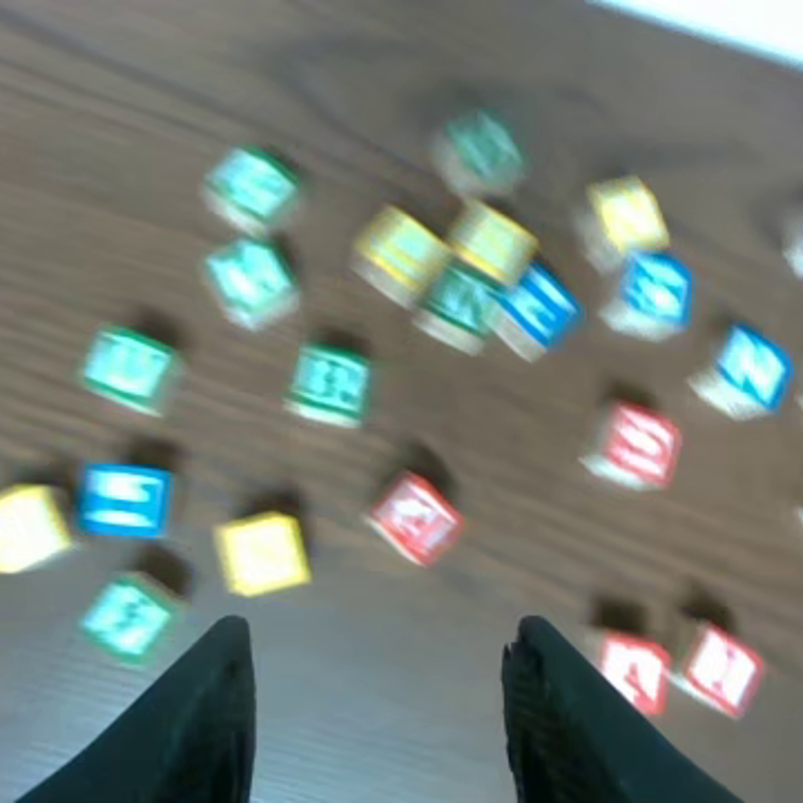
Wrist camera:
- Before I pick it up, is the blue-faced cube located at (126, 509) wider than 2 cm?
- yes
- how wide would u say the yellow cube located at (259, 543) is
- I'd put it at 3.5 cm.
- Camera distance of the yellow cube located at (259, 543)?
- It's about 32.5 cm away.
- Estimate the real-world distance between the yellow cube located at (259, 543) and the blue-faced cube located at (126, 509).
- About 6.1 cm.
